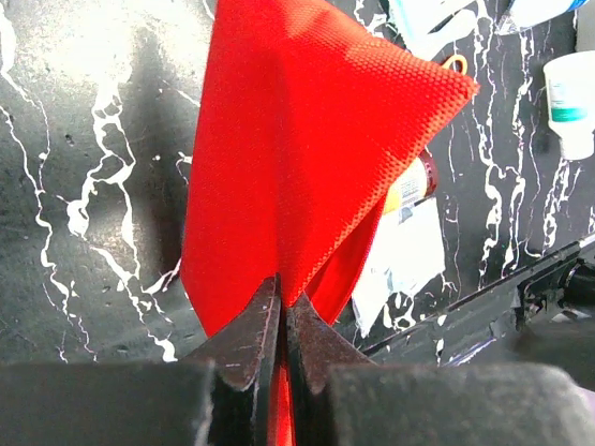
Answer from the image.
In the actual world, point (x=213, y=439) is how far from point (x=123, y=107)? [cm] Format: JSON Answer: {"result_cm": 23.5}
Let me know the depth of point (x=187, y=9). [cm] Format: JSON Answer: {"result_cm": 24.6}
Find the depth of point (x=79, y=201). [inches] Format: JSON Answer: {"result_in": 9.3}
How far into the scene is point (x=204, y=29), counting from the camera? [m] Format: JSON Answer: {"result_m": 0.253}
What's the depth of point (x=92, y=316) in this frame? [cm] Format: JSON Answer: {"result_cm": 25.4}
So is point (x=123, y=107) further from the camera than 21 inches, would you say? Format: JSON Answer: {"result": false}
